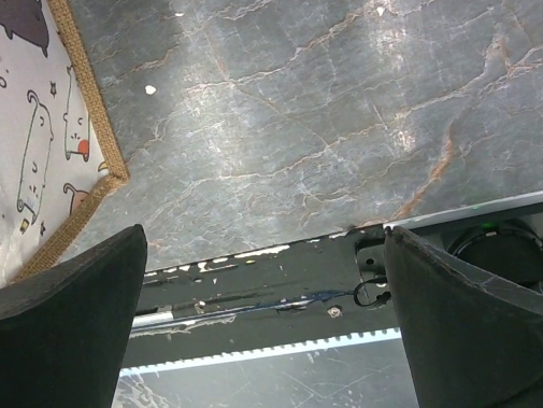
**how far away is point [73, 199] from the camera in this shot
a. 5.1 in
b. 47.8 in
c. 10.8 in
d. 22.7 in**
c. 10.8 in

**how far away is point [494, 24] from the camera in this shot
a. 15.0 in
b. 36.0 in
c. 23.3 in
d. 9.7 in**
d. 9.7 in

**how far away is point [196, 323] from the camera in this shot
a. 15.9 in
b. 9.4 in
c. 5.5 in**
a. 15.9 in

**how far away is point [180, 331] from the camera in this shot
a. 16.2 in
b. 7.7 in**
a. 16.2 in

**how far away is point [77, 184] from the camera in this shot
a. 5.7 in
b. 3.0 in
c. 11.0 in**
c. 11.0 in

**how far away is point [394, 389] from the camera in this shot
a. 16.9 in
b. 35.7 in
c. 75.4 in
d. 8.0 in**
a. 16.9 in

